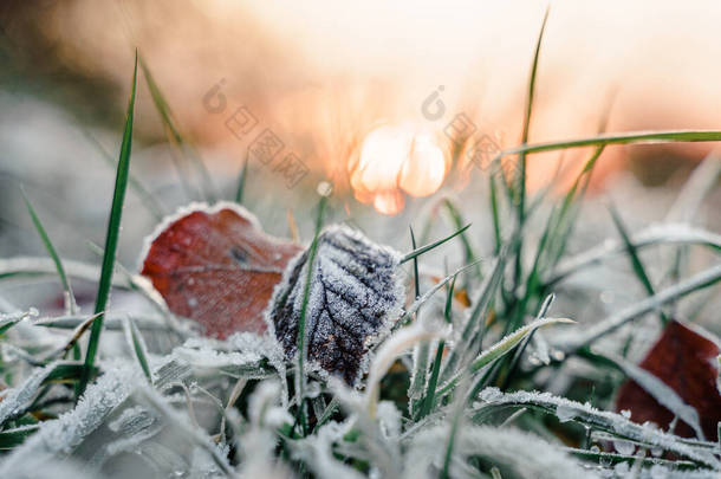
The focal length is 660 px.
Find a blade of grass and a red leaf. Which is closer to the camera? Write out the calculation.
Blade of grass: pixel (111, 240), depth: about 17.9 cm
Red leaf: pixel (218, 267), depth: about 20.4 cm
Depths: 17.9 < 20.4
Closer to the camera: blade of grass
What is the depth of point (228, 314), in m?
0.196
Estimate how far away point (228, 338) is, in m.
0.191
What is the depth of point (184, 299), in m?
0.201
